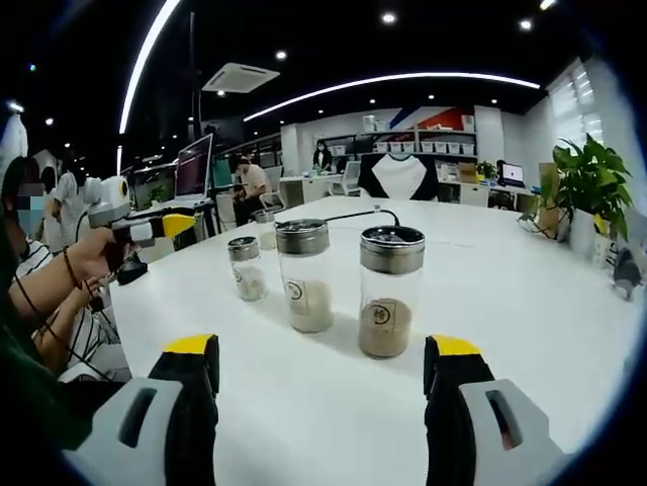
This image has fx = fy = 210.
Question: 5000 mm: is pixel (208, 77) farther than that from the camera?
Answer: no

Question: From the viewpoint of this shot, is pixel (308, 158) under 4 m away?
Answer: no

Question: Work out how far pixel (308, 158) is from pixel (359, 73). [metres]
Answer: 3.411 m or so.

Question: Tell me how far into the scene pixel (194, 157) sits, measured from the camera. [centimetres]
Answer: It's 69.2 cm away.

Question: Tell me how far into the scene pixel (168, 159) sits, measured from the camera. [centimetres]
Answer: I'd say 441.8 cm.

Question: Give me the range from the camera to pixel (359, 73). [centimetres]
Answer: Roughly 300.4 cm.

